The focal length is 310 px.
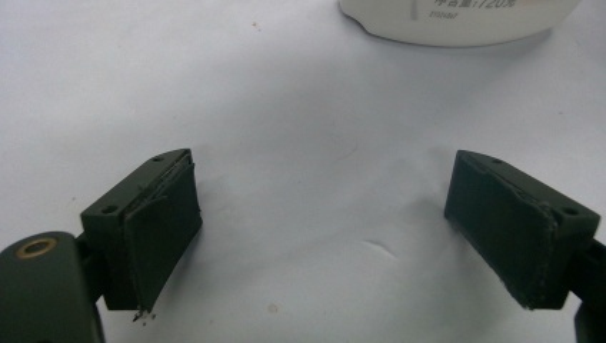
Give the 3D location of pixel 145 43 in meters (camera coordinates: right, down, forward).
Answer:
(-0.067, -0.054, 0.130)

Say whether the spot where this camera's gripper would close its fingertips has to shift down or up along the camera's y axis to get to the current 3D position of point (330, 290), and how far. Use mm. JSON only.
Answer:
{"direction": "down", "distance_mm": 34}

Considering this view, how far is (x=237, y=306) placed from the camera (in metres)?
0.091

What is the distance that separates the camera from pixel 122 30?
0.437 ft

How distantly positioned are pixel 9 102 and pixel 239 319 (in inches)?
4.70

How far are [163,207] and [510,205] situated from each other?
78mm

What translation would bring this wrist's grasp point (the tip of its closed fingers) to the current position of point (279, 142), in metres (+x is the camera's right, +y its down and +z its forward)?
(-0.018, -0.013, 0.001)

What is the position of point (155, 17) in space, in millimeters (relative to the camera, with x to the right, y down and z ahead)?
(-66, -68, 137)

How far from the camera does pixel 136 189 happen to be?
6.9cm

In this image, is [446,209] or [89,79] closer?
[446,209]

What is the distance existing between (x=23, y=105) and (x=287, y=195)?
4.21 inches

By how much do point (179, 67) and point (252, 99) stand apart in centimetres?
3.4

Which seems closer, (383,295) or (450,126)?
(383,295)

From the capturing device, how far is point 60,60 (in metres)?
0.126

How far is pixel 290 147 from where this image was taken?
112 millimetres

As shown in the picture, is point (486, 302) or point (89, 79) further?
point (89, 79)

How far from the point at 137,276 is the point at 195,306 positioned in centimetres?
3.3

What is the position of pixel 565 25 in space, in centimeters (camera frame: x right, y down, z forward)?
(11.8, -6.6, 13.9)

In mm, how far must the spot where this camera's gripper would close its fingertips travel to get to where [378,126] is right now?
26

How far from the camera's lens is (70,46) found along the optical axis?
129 millimetres

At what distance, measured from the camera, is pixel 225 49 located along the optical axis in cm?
13.0

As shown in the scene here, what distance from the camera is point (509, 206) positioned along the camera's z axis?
0.067 meters

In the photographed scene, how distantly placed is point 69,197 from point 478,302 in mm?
134

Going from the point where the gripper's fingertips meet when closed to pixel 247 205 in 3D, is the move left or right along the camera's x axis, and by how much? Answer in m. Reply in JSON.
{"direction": "left", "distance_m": 0.028}

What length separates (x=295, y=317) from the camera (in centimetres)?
9.0
